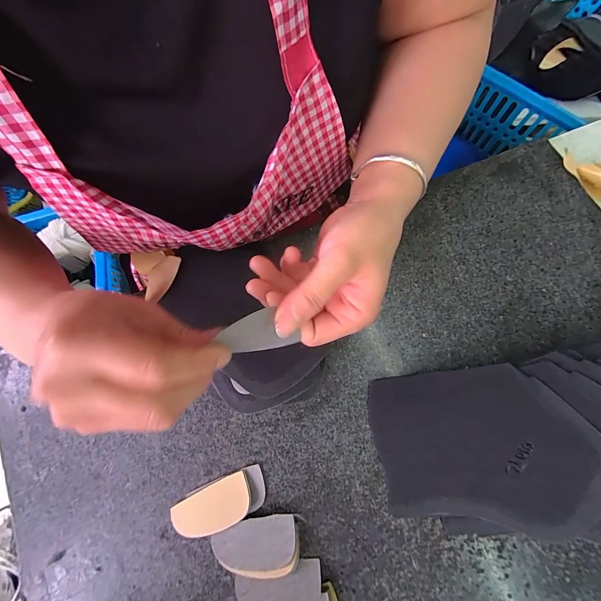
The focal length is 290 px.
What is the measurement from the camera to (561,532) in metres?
0.22

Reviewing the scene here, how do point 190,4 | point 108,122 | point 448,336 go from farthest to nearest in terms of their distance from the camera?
point 448,336 > point 108,122 > point 190,4

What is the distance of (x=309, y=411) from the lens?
27.2 centimetres

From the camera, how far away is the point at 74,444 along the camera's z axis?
28.1 cm

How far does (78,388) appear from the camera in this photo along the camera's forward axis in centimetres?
14.0

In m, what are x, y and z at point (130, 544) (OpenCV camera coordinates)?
(-0.149, 0.213, 0.260)

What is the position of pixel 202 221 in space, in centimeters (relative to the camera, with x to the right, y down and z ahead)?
(-7.9, -6.4, 23.5)

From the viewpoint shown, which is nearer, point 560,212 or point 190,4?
point 190,4

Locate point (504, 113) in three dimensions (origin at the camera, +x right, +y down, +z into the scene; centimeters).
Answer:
(36.0, -33.2, 51.0)

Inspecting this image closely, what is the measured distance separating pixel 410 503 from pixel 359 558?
0.06 m

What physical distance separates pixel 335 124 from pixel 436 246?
156 mm

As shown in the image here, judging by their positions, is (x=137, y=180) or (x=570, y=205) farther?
(x=570, y=205)

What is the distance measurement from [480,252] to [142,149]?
304 mm

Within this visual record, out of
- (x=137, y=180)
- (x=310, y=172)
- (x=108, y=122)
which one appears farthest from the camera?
(x=310, y=172)

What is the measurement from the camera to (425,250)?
0.29 metres

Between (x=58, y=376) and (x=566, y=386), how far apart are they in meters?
0.33

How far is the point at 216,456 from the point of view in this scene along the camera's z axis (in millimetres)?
270

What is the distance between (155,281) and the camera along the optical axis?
0.29 m

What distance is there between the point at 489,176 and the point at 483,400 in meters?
0.23

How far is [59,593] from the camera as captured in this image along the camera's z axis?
10.02 inches

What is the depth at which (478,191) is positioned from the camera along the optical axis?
0.991 feet

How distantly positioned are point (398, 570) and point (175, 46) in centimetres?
39.7

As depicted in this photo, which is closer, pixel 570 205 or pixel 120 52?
pixel 120 52
